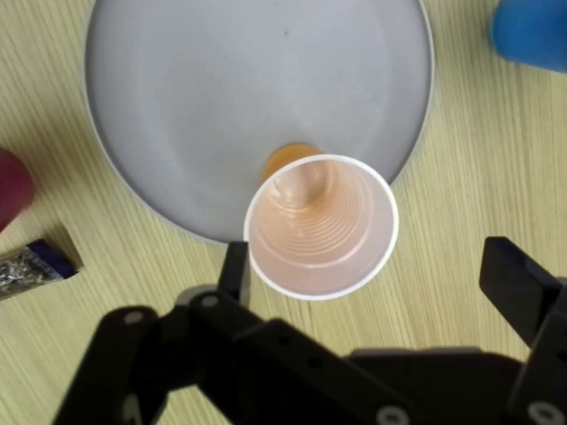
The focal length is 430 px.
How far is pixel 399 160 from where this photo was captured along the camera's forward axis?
371 mm

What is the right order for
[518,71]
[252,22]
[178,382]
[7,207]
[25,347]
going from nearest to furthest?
1. [178,382]
2. [7,207]
3. [252,22]
4. [518,71]
5. [25,347]

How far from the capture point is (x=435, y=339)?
435 mm

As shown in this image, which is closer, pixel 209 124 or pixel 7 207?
pixel 7 207

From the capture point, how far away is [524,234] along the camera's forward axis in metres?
0.406

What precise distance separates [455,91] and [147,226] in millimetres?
283

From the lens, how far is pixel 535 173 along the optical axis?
1.272ft

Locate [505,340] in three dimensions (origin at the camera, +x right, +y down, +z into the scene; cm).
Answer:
(22.7, 13.1, 44.2)

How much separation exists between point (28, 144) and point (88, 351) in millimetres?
303

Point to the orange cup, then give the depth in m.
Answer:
(323, 236), 0.324 m

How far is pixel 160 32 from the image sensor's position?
0.325 metres

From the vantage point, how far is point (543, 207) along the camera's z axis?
1.309 ft

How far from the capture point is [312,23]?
0.332 meters

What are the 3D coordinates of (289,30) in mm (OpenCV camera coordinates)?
(4, -139, 332)

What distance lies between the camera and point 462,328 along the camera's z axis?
433mm

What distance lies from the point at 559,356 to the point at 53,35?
361 millimetres

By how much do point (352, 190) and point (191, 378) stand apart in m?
0.223
